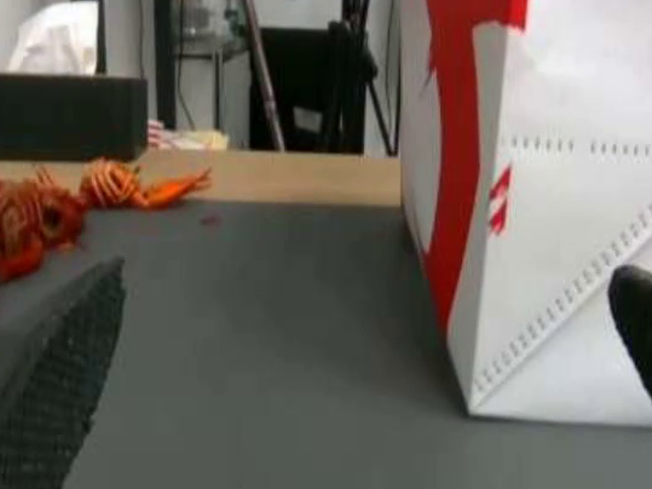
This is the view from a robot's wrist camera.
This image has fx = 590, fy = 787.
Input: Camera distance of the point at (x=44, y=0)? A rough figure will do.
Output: ~921 millimeters
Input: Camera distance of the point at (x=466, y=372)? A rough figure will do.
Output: ~271 millimeters
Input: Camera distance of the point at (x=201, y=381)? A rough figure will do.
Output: ~290 millimeters
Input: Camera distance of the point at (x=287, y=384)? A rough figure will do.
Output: ~292 millimeters
